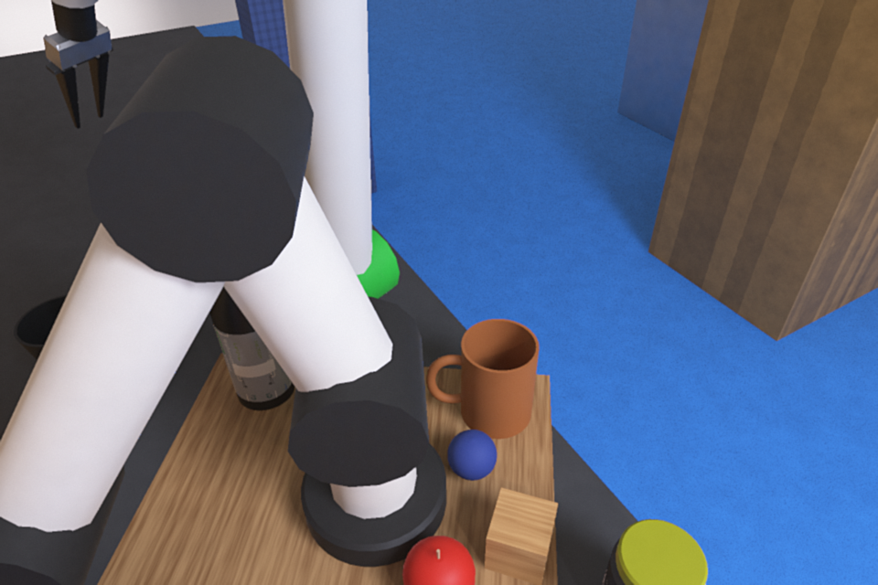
In camera coordinates, point (540,0) has a depth of 462.3 cm.
The camera is separated from the mug at (489,389) by 60.8 cm.
The estimated depth of the ball at (472,454) from the camera is 58.7 cm.
Point (730,318) is at a depth of 187.8 cm.
Taking depth into account, the mug at (489,389) and the ball at (472,454) are 6.4 cm apart.
The cube at (520,536) is at a depth of 51.6 cm.
